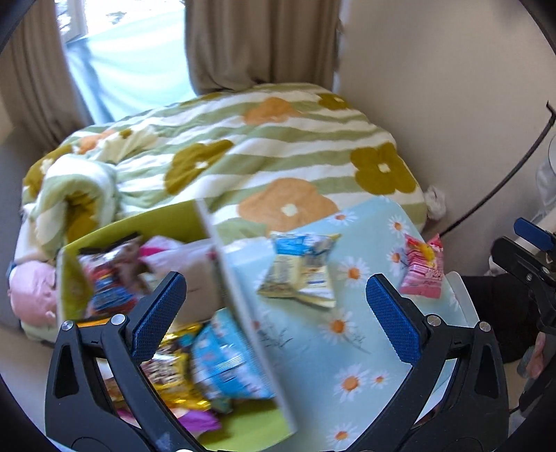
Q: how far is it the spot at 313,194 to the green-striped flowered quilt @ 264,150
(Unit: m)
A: 0.223 meters
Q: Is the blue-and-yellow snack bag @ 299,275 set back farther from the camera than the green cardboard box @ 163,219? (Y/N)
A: Y
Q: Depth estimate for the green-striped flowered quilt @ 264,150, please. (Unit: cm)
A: 68.5 centimeters
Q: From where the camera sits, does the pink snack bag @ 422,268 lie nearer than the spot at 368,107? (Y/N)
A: Y
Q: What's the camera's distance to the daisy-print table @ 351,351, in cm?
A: 24.6 centimeters
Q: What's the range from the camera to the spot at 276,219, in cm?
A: 56.2 centimeters
